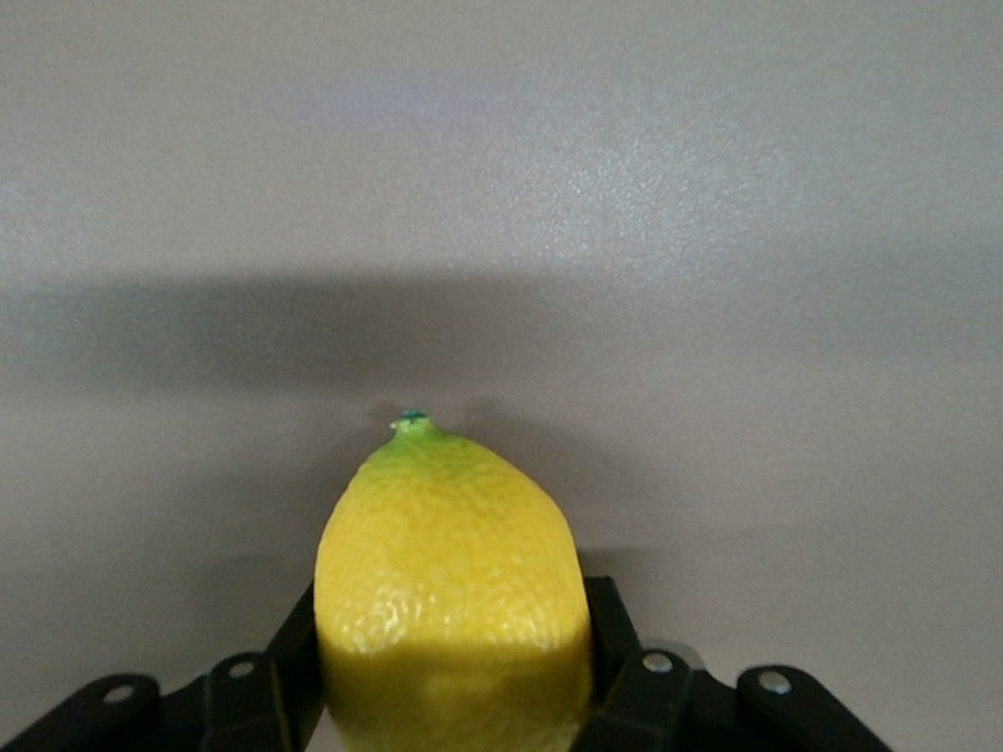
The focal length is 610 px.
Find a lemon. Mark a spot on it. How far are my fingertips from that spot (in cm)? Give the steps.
Where the fingertips would meet: pixel (465, 599), depth ~ 16.4 cm
Lemon: pixel (450, 607), depth ~ 11.0 cm
Ahead = object depth - fingertip depth = 11.0 - 16.4 = -5.4 cm
Right of the fingertips ~ 0.1 cm
Down from the fingertips ~ -1.8 cm
Total distance = sqrt(ahead**2 + right**2 + down**2) = sqrt((-5.4)**2 + 0.1**2 + (-1.8)**2) = 5.7 cm
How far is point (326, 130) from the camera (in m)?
0.14
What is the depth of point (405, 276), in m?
0.15
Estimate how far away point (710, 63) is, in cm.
14.4
